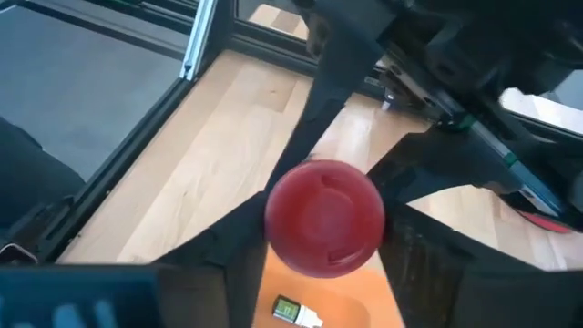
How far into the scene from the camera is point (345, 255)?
8.9 centimetres

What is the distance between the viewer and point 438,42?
108 millimetres

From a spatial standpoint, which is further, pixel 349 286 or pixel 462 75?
pixel 349 286

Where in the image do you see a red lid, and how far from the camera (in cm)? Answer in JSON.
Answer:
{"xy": [323, 217], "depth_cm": 8.9}

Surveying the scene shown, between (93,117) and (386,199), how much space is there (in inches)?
63.23

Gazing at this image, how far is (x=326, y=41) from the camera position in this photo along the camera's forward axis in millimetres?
112

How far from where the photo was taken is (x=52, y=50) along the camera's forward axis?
5.197ft

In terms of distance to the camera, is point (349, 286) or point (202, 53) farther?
point (202, 53)

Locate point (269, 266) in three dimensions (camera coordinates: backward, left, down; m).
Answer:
(-0.313, 0.024, 0.109)

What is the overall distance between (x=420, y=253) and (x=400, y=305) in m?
0.022

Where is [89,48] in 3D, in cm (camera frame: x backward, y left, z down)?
(-164.1, 113.1, -64.4)

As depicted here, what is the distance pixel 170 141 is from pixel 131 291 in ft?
1.243

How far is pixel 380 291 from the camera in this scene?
320 millimetres

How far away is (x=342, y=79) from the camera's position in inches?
4.46

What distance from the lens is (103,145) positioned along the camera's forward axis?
50.93 inches

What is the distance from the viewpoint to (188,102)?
430 millimetres

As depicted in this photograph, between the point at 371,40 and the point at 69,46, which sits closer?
the point at 371,40

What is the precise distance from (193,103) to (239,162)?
123 mm

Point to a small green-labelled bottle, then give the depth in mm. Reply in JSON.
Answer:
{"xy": [296, 312], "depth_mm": 278}
